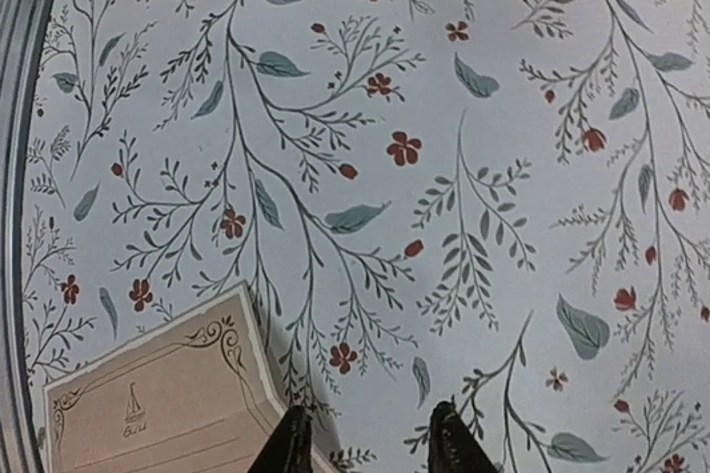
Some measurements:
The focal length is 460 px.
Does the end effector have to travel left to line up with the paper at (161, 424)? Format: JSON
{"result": true}
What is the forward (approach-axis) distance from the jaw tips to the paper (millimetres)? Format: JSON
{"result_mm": 67}
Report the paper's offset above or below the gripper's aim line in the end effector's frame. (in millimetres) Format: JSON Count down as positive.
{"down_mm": 109}
